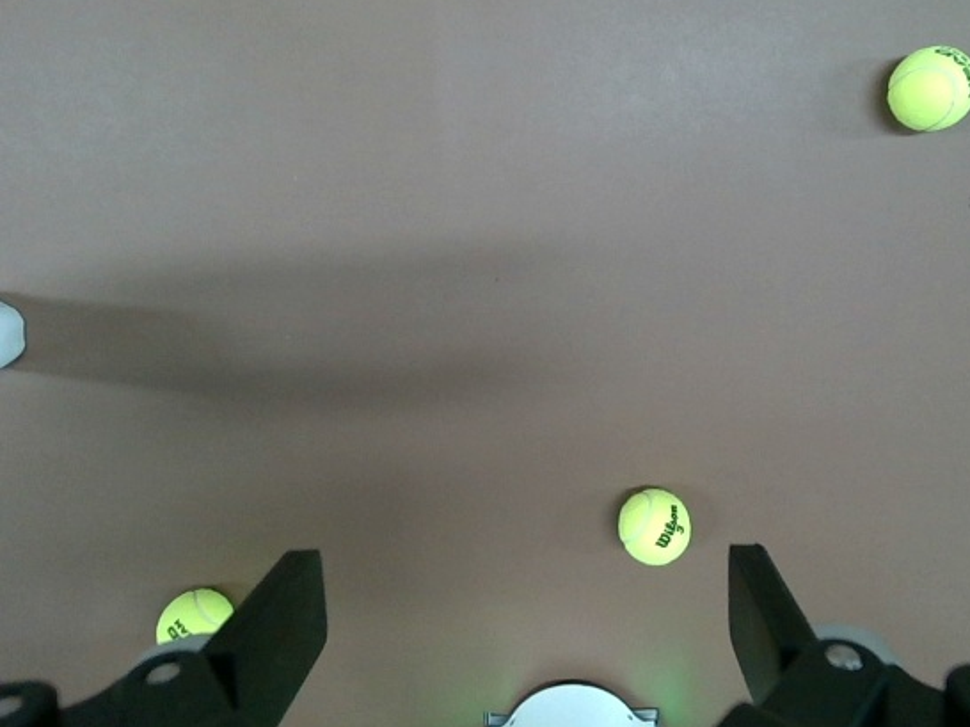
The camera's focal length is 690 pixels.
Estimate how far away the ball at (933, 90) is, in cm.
54.0
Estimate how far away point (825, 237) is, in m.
0.617
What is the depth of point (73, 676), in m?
0.721
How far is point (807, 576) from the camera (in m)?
0.697
